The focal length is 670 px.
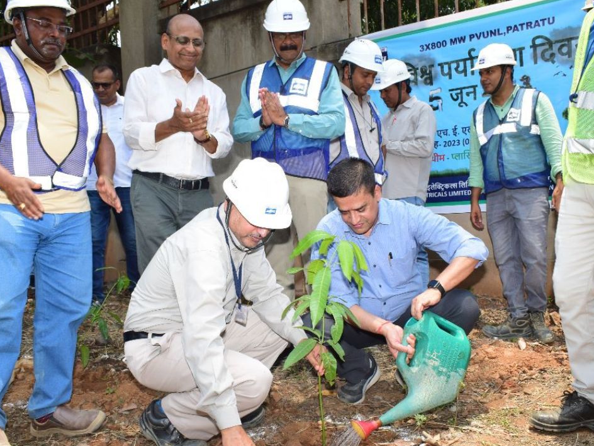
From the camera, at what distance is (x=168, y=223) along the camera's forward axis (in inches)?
173

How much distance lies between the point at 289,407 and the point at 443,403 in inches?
34.0

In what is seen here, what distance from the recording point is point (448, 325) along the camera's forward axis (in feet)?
10.7

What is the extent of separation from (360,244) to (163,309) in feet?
3.80

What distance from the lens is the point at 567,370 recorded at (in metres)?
3.92

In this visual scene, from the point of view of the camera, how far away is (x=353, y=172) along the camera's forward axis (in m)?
3.36

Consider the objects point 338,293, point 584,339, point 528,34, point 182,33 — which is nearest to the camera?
point 584,339

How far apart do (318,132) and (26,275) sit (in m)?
2.08

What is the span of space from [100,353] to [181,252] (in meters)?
2.17

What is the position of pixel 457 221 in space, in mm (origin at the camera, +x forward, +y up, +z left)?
(5879, 13, -1415)

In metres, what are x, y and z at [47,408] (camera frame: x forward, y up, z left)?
(3.27, -0.91, 1.23)

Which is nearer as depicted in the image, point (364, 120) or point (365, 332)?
point (365, 332)

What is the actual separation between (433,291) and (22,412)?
238 cm

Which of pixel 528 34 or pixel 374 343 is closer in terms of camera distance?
pixel 374 343

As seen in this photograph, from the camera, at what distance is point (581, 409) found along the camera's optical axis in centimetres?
304

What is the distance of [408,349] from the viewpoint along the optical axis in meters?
3.15

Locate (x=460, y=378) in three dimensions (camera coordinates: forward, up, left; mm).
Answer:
(3176, -745, -788)

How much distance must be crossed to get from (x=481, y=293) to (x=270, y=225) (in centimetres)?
363

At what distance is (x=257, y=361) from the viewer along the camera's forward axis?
3132 mm

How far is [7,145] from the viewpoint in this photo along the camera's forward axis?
301 cm

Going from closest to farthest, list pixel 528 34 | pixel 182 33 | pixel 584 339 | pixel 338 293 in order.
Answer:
pixel 584 339, pixel 338 293, pixel 182 33, pixel 528 34

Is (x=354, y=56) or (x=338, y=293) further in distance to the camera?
(x=354, y=56)

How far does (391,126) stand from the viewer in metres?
5.41
